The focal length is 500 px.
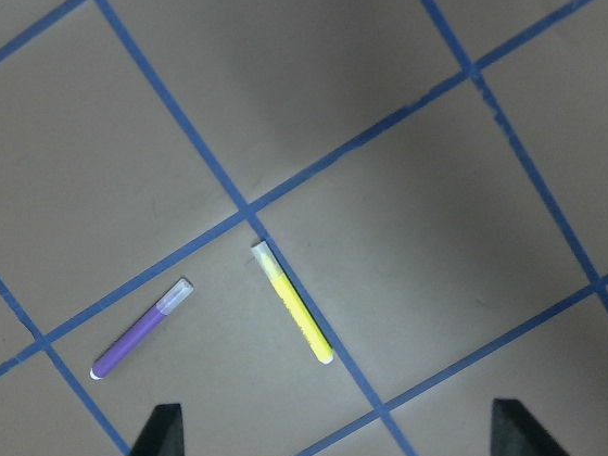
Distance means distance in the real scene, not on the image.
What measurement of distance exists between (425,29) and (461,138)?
10.0 centimetres

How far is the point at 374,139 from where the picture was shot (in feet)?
1.497

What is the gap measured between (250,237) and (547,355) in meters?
0.308

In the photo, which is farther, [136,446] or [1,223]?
[1,223]

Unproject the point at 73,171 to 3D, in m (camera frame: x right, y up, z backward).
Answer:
(-0.211, 0.052, -0.457)

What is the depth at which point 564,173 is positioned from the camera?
46.3 cm

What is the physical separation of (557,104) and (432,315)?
0.725 feet

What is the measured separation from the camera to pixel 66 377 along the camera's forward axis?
1.596 ft

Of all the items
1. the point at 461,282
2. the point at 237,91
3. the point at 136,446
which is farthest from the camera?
the point at 461,282

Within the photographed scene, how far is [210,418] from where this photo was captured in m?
0.495

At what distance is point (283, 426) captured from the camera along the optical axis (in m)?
0.497

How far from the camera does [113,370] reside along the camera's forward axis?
1.596 feet

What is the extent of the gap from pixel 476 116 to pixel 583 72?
3.97 inches

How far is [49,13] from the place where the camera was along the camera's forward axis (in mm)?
437

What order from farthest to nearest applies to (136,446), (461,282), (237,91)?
(461,282), (237,91), (136,446)

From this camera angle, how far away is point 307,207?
0.465m

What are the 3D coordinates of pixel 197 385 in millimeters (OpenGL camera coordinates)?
(-105, -155, -490)

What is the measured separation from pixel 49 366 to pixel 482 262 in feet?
1.403

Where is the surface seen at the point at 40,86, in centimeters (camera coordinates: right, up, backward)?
(-23.5, 12.7, -44.6)

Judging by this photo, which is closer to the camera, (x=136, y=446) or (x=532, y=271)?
(x=136, y=446)

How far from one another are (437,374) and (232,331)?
0.663 ft

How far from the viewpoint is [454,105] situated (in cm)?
45.3

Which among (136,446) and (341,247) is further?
(341,247)
